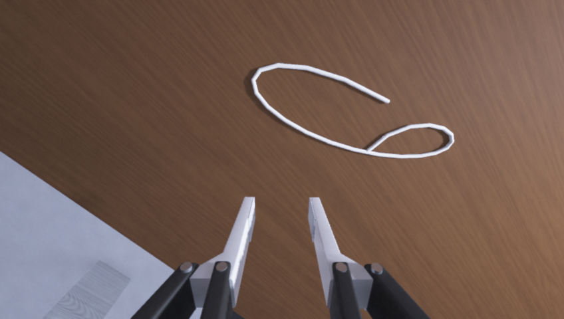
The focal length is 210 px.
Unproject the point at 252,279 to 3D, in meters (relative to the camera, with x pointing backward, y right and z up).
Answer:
(-0.289, -0.041, -0.167)

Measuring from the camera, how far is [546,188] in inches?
9.49

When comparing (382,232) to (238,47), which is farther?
(382,232)

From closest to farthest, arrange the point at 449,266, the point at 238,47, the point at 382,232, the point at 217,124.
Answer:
the point at 238,47, the point at 217,124, the point at 382,232, the point at 449,266

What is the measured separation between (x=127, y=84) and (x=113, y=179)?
4.20 inches

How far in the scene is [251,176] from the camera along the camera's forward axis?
0.229 metres

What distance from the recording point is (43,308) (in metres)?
1.504

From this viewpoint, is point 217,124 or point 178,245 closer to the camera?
point 217,124

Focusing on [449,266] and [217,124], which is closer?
[217,124]

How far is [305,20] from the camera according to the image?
0.174 metres

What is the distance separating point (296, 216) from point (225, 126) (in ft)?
0.435

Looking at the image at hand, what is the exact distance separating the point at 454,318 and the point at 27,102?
61.3cm

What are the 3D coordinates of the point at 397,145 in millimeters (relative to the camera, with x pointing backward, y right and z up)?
(-218, 121, 14)

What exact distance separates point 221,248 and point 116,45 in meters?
0.239

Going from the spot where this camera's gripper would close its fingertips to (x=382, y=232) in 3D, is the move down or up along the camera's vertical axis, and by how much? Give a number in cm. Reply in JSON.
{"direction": "down", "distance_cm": 5.8}

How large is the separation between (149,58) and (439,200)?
0.337m

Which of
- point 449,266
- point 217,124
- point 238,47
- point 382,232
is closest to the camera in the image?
point 238,47

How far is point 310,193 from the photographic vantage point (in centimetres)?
23.8

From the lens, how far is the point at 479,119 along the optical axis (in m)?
0.209

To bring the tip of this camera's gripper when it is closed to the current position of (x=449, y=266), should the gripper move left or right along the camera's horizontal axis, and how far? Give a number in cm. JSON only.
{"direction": "right", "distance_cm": 23.2}

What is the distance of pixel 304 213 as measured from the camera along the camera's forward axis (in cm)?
24.8

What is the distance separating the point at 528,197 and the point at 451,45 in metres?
0.212

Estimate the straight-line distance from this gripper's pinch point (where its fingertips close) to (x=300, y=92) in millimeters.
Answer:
111

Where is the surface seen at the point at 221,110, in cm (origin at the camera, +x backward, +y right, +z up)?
(-20.1, -5.9, 4.7)

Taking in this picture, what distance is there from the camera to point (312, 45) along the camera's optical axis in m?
0.182

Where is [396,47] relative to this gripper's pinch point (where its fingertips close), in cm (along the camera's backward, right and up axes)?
(-3.5, 10.1, 13.4)

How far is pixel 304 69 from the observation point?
0.610 feet
